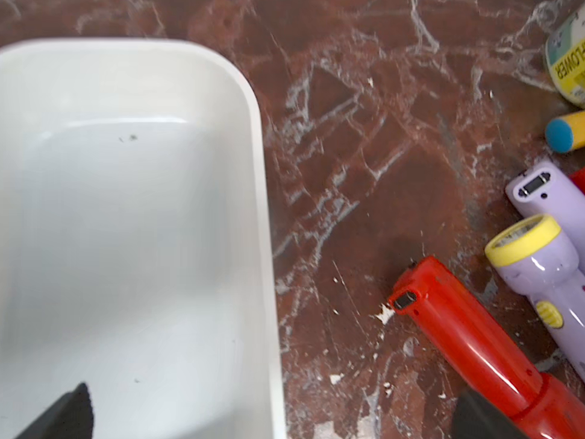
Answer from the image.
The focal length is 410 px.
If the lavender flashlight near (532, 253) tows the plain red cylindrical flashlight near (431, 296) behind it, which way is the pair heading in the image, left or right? Right.
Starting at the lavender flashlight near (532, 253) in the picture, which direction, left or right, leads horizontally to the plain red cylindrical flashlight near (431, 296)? Left.
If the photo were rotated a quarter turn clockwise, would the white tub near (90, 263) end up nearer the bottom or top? Top.
